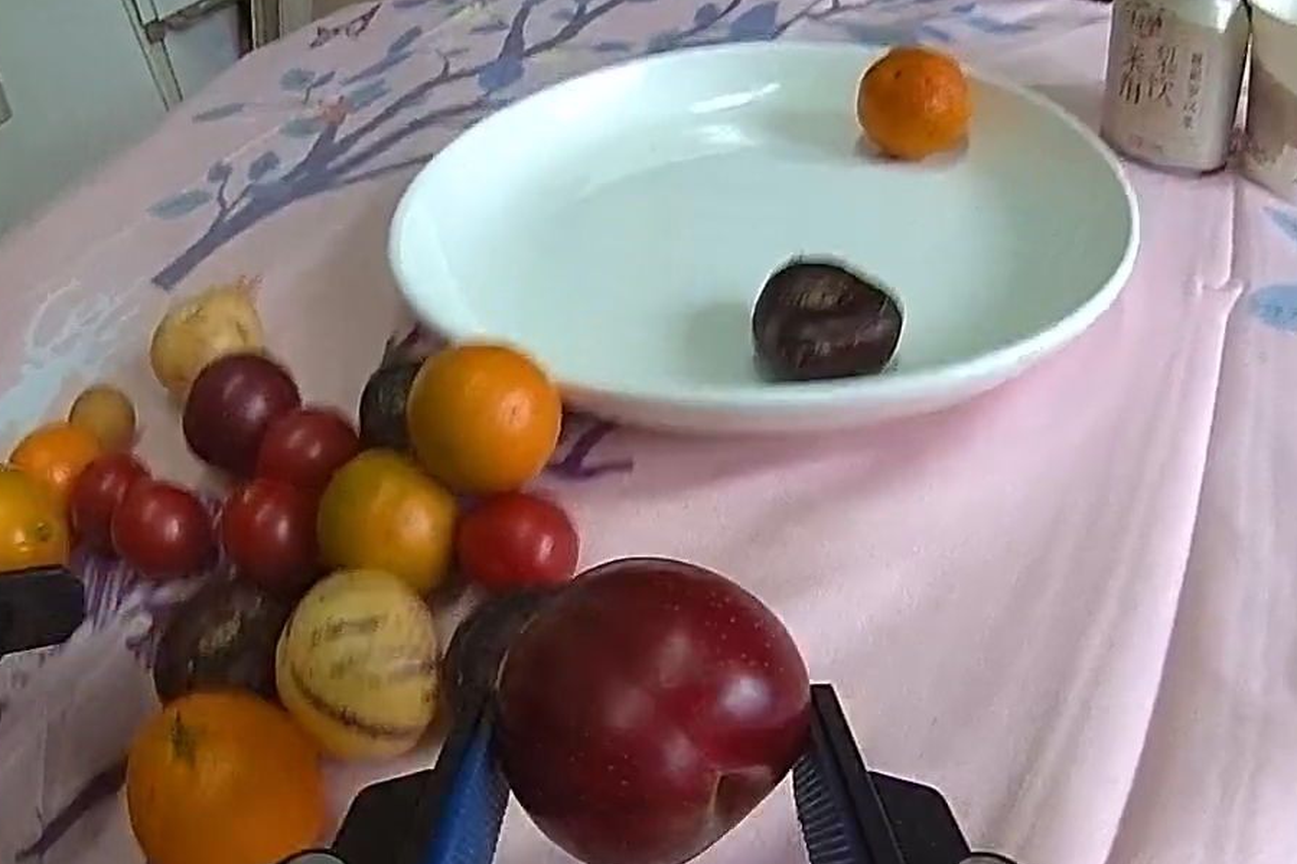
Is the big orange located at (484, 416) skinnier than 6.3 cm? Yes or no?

yes

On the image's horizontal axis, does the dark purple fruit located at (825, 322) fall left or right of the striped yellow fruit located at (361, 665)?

right

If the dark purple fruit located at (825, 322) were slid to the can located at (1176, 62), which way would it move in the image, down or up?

up

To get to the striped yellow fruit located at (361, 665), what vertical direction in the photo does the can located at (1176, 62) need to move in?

down

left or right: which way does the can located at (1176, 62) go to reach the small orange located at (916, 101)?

left

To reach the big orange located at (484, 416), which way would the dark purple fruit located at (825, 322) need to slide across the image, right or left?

left

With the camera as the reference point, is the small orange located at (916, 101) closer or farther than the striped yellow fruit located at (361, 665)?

farther

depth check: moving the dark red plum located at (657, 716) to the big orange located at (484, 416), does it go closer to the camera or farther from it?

farther

